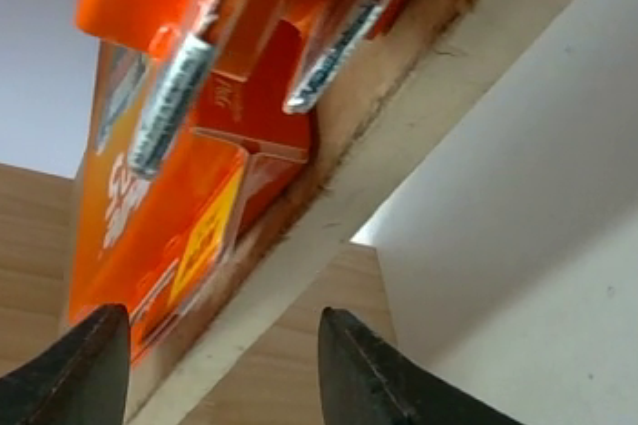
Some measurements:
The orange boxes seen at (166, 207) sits 14.9 cm from the camera.
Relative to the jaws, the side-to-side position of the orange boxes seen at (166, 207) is 0.9 cm to the left.
